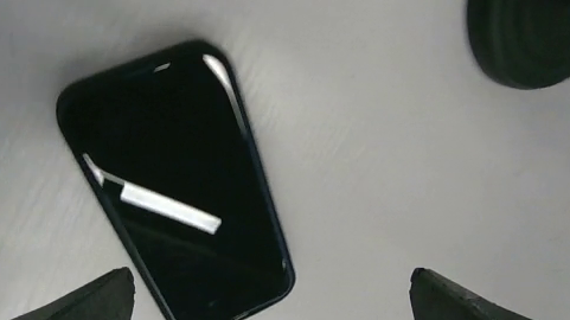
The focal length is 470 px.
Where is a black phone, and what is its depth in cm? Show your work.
Location: (157, 127)
Edges: (110, 220), (261, 164)
Size in the image = √((261 − 110)² + (220 − 164)²) = 161 px
Actual size ≈ 7.5 cm
Distance from the camera = focal length × actual size / size in the image = 470 × 7.5 / 161 = 21.9 cm
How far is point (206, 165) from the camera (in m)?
0.219
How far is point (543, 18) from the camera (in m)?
0.244
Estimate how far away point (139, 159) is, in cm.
20.5
